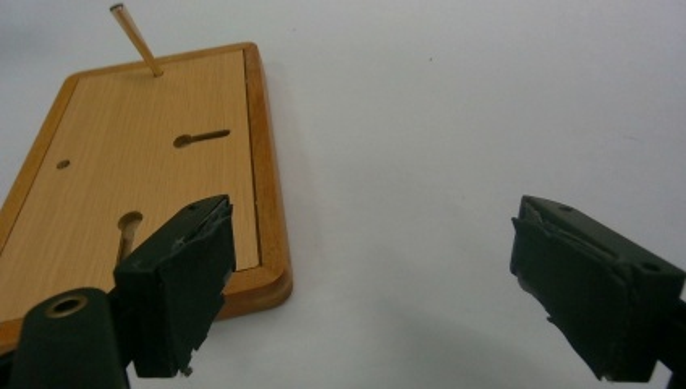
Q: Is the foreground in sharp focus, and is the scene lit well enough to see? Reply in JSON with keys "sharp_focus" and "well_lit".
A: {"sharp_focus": false, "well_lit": true}
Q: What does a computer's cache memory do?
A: Stores frequently used data for quick access
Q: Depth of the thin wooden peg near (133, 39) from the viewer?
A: around 19.5 centimeters
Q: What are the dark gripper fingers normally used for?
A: They are used to grasp and hold objects.
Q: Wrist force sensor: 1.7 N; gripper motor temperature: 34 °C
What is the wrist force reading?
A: The wrist force sensor reads 1.7 N.
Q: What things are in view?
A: A wooden board with holes and slots, a thin peg standing in it, a white surface and two dark gripper fingers.
